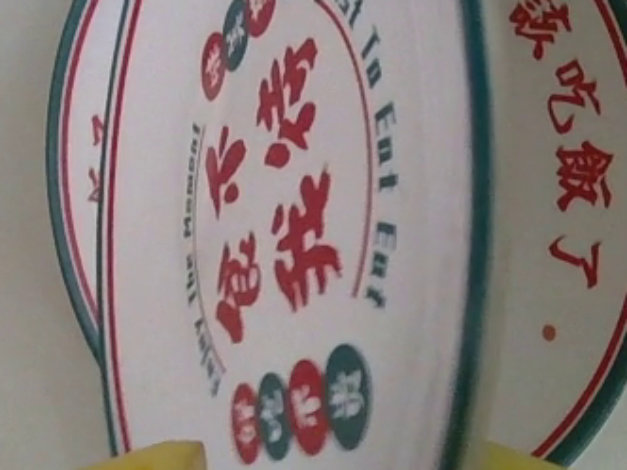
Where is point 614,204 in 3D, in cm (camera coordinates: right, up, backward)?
(5.8, 0.6, -14.2)

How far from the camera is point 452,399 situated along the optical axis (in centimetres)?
7.8

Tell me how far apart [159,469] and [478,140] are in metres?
0.05

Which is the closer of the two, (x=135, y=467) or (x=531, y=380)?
(x=135, y=467)

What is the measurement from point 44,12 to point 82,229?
0.07m

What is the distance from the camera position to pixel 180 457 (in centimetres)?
8.4

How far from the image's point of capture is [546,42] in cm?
14.6

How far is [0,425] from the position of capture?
20.5cm

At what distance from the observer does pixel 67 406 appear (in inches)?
8.69

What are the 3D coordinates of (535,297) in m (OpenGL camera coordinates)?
(0.047, -0.013, -0.157)

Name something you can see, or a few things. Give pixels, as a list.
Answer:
- tilted plate [282, 189]

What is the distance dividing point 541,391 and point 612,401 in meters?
0.01

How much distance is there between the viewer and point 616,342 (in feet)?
0.47

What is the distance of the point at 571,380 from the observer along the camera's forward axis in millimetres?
152

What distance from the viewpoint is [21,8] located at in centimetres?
22.6

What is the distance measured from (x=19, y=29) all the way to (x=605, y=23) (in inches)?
6.89
